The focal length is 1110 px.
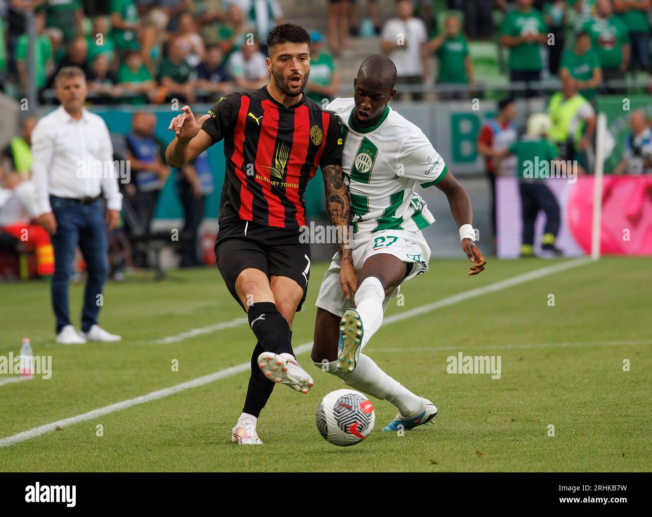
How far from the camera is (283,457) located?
5480 millimetres

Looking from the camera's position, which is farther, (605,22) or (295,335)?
(605,22)

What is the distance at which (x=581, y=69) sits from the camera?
20.4 meters

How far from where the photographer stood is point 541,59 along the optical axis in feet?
69.0

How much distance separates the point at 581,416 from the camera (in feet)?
21.0

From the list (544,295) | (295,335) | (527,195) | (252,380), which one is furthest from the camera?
(527,195)

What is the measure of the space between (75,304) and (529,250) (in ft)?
26.7

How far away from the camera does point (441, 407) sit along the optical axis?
6984mm

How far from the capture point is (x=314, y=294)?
1464 centimetres

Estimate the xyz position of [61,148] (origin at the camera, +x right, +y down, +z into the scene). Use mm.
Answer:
(-2507, -1045, 10508)

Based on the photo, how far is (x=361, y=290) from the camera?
5.84m

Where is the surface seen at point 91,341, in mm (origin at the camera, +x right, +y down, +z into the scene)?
(-2278, 802, 10750)

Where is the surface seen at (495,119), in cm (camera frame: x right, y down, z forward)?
(299, -247, 1961)

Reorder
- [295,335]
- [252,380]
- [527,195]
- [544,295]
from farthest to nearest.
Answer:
[527,195] → [544,295] → [295,335] → [252,380]

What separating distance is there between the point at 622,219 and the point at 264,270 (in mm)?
13376

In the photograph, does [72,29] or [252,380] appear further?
[72,29]

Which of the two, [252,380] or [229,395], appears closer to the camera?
[252,380]

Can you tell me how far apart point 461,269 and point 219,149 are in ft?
15.8

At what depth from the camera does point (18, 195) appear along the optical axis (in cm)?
1705

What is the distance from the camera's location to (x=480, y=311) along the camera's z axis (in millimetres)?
12289

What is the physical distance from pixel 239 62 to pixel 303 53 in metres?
14.5

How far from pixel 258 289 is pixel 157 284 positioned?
35.9 ft
